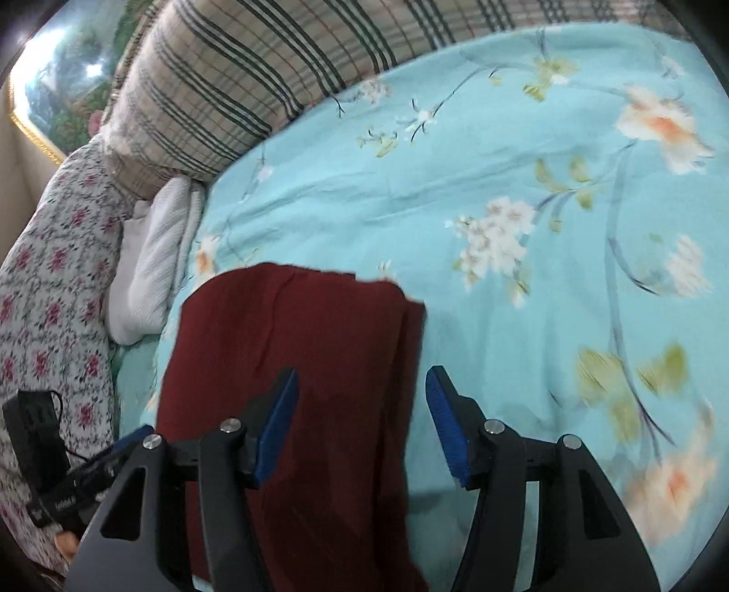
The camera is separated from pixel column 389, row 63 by 0.24 metres.
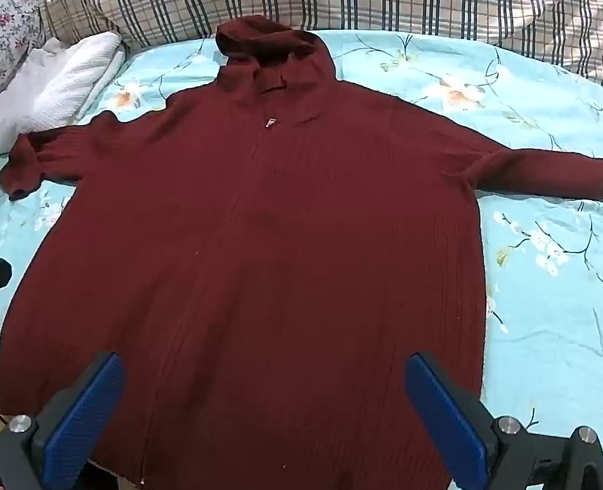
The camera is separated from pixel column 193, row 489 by 0.16 metres.
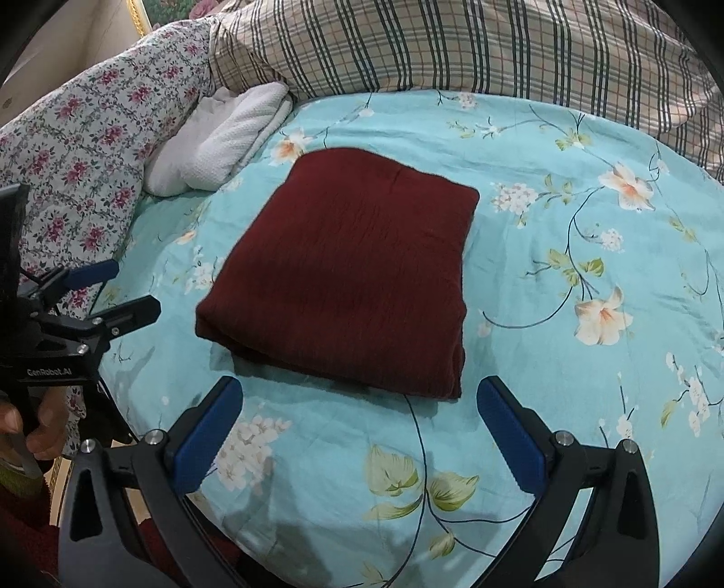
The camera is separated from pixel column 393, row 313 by 0.18 metres.
